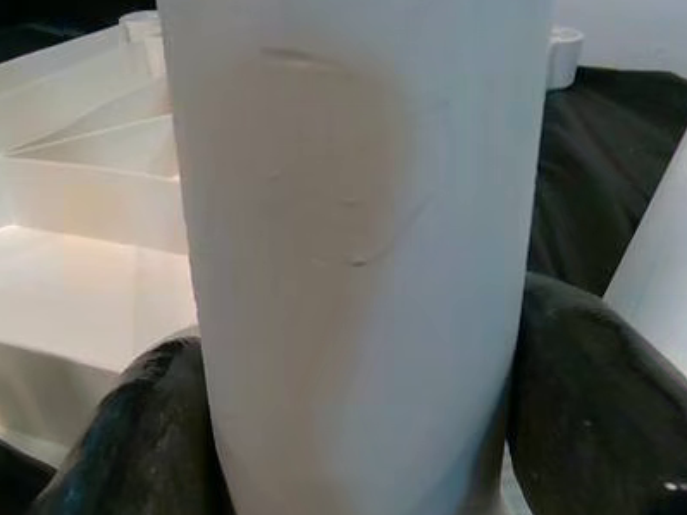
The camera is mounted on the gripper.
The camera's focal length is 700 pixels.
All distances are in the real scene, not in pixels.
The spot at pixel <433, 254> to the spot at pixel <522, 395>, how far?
Approximately 1 inch.
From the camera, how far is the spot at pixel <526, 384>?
Estimated at 3 inches.
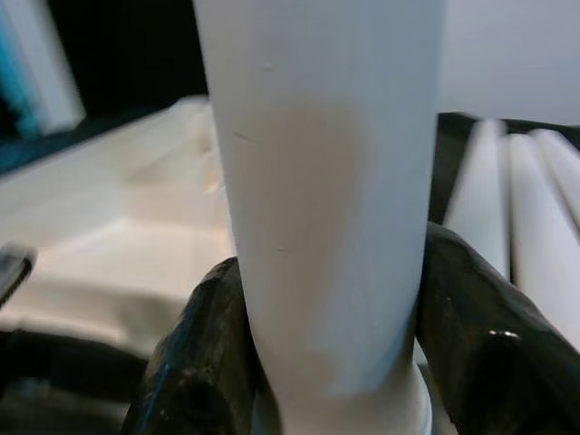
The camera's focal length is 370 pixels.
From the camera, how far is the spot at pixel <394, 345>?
Estimated at 3 inches.
